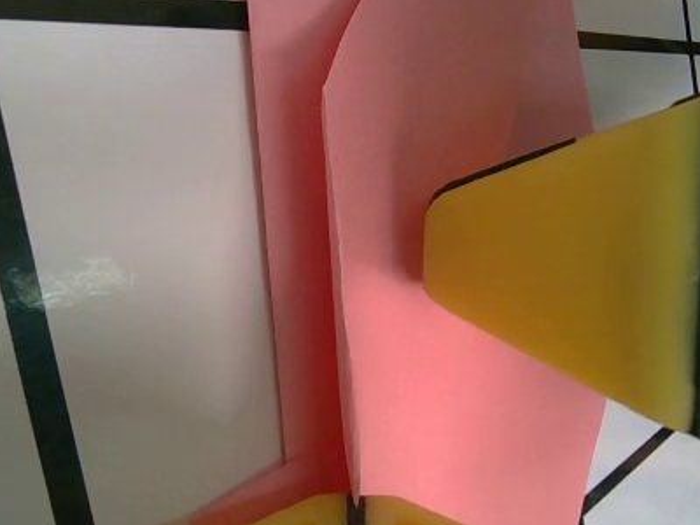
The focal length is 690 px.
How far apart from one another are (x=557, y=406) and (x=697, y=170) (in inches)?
2.94

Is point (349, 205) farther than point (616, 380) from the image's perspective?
Yes

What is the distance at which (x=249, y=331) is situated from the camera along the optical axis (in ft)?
0.299

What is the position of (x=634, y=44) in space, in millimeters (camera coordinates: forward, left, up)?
(179, -73, 56)

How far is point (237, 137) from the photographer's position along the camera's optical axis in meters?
0.092

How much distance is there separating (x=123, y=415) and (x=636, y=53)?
0.521 ft

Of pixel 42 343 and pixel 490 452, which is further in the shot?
pixel 490 452

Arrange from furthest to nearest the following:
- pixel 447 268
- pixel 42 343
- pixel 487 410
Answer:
pixel 487 410
pixel 447 268
pixel 42 343

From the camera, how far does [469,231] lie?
9.1 cm

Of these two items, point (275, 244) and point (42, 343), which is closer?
point (42, 343)

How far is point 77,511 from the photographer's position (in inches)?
2.92

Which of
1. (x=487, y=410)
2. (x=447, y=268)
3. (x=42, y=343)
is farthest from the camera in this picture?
(x=487, y=410)

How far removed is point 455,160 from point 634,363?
0.051 m

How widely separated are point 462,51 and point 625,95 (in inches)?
2.96

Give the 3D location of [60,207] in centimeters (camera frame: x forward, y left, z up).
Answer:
(7.5, 3.1, 0.6)

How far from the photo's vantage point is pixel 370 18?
0.337 feet

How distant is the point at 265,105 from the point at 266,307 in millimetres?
27

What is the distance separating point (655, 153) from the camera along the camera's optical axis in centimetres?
7.2

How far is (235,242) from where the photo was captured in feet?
0.297

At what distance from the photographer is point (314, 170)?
0.099 m

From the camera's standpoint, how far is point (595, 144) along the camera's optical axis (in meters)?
0.077

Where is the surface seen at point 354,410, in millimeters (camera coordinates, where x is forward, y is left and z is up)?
(98, -1, -21)
